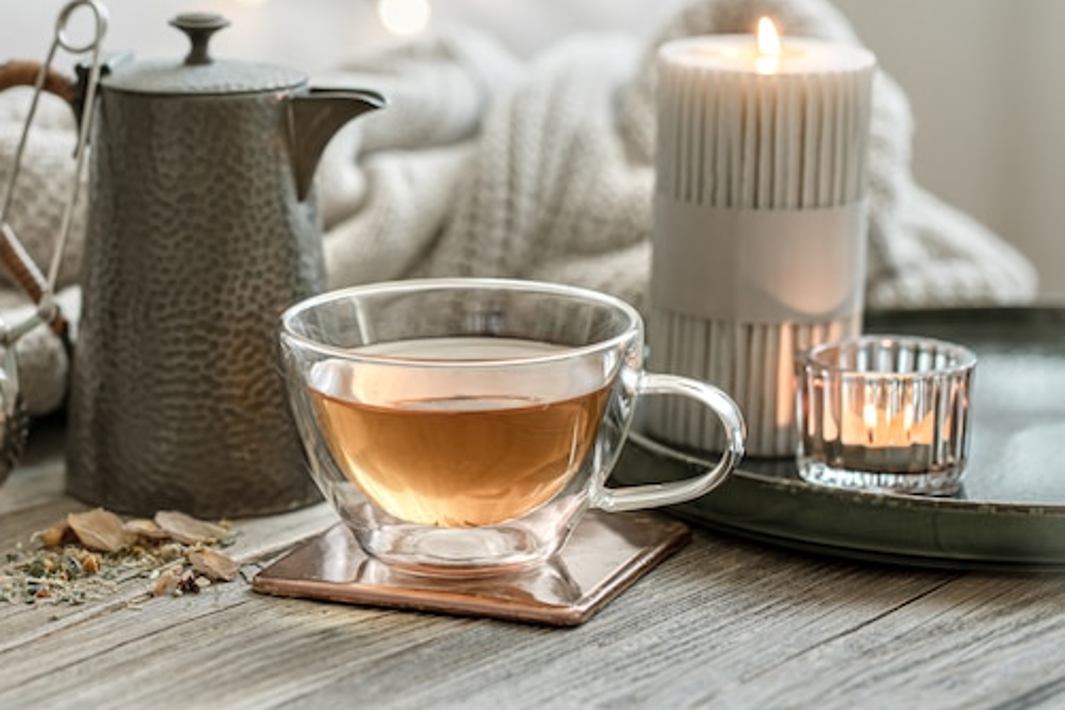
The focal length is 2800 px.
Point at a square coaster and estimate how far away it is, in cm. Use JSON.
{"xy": [485, 596], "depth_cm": 75.8}
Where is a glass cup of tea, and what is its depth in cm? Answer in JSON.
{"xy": [477, 415], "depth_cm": 75.3}
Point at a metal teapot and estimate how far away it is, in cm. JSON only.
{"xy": [188, 275], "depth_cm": 82.8}
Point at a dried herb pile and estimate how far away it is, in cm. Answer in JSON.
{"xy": [86, 560], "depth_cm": 79.3}
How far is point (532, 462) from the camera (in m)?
0.763
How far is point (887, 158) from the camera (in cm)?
100.2
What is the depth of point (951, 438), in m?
0.809
